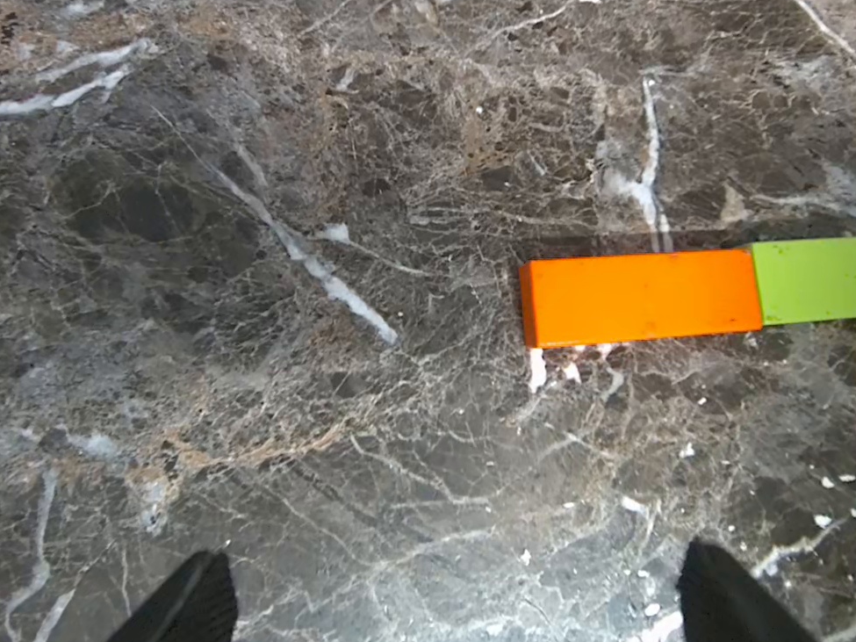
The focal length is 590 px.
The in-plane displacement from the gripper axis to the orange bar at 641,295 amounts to 7 cm to the right and 3 cm down.
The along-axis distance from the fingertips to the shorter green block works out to 13 cm.
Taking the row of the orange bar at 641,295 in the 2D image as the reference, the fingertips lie below it.
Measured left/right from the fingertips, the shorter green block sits 14 cm to the right.
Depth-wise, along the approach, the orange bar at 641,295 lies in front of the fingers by 12 cm.
